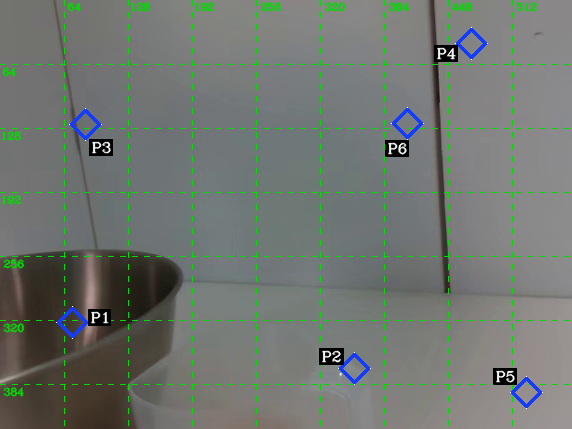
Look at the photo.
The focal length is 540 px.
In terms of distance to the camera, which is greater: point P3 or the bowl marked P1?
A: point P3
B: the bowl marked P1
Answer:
A
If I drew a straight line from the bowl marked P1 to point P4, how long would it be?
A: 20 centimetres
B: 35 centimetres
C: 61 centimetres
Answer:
B
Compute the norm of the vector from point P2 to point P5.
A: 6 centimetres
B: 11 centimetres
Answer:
B
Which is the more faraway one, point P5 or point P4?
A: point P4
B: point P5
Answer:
A
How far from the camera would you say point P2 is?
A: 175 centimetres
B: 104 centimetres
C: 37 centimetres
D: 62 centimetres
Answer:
C
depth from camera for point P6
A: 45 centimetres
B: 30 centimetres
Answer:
A
